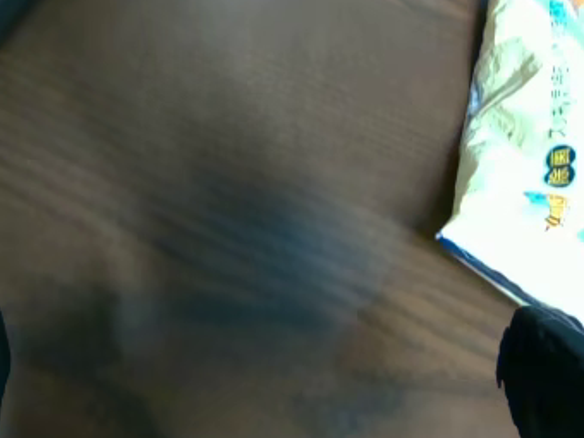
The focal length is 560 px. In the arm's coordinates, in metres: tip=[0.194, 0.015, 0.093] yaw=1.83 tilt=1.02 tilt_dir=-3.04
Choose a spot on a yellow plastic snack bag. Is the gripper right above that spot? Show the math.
Yellow plastic snack bag: pixel (574, 157)
Where the gripper would land: (167, 402)
Offset right in the picture ≈ 0.145 m
Offset up in the picture ≈ 0.086 m
Picture right, in the arm's axes = (cos(yaw), sin(yaw)) = (cos(1.83), sin(1.83)) = (-0.256, 0.967)
Picture up, in the arm's axes = (-sin(yaw), cos(yaw)) = (-0.967, -0.256)
Move = offset right × picture right + offset up × picture up = 0.145 × (-0.256, 0.967) + 0.086 × (-0.967, -0.256) = (-0.120, 0.118) m
Goal = tip + move = (0.194, 0.015) + (-0.120, 0.118) = (0.074, 0.133) m
Distance to move = √((-0.120)² + 0.118²) = 0.168 m
Lined up (within 0.02 m)? 0.168 ≥ 0.02, so no
